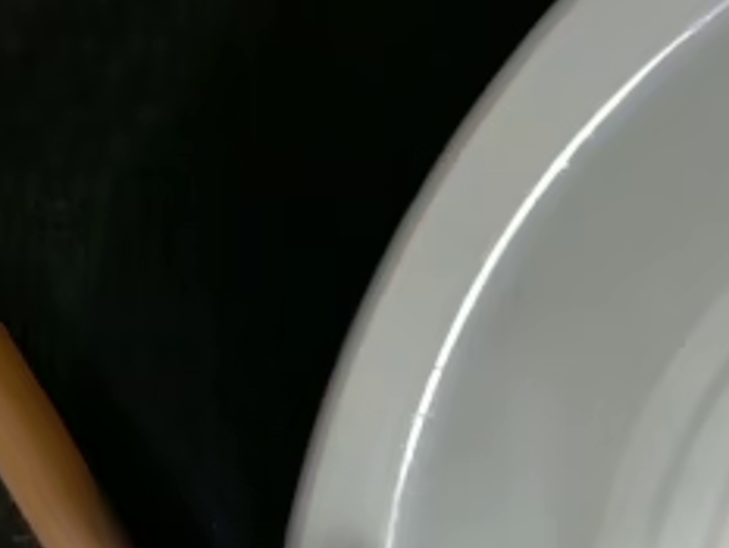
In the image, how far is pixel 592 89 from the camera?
0.10 m

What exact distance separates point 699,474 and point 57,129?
76mm

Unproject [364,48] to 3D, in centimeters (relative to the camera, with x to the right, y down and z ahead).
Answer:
(0.0, -2.2, 10.5)

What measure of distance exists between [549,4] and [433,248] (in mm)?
29

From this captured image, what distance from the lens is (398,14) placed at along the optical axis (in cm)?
10.5

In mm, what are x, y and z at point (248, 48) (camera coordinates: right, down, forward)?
(-11, -22, 103)

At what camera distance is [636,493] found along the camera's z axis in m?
0.11

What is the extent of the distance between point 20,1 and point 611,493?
0.256 feet

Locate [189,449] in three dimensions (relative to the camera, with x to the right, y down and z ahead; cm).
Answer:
(-1.8, 1.9, 10.6)

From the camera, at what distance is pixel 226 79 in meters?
0.10

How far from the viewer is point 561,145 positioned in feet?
0.33

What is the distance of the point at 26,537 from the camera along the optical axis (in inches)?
4.14

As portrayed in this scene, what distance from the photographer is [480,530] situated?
0.10 metres

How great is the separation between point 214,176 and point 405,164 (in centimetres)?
1.9

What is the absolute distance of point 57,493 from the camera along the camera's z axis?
0.326ft

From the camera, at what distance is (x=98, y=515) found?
0.10 metres
